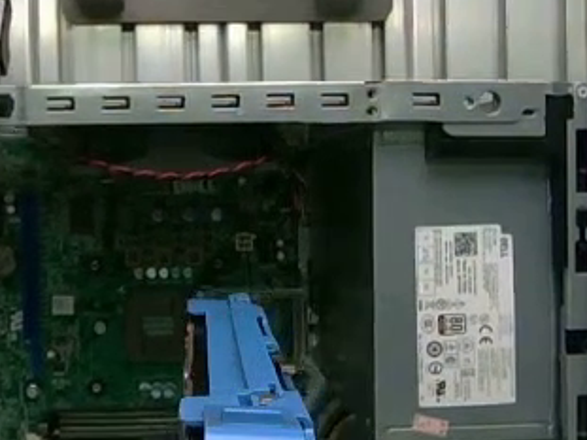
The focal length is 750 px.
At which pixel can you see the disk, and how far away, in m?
(246, 437), 0.129 m

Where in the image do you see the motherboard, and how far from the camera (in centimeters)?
[100, 286], 44.5 centimeters

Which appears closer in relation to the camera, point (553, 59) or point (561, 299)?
point (561, 299)

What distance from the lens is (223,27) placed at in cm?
46.6

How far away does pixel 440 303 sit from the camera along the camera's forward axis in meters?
0.33

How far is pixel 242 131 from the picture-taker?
1.053 ft

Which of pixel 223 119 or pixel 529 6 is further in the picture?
pixel 529 6

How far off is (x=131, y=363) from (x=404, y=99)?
244 millimetres

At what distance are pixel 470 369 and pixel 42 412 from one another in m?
0.26

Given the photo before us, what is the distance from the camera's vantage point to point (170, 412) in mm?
456

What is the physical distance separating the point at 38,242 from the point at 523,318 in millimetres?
270

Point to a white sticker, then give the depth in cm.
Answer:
[461,316], 33.4 cm

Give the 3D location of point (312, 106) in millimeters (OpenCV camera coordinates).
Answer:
(7, -46, 302)

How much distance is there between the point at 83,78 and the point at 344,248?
20.1 centimetres

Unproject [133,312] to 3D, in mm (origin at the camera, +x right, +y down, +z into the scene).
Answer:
(-98, 56, 449)

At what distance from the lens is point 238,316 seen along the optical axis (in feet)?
0.77

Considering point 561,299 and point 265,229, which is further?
point 265,229

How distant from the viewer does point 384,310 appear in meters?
0.33

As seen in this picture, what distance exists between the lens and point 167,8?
453 mm

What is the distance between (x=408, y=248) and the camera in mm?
329
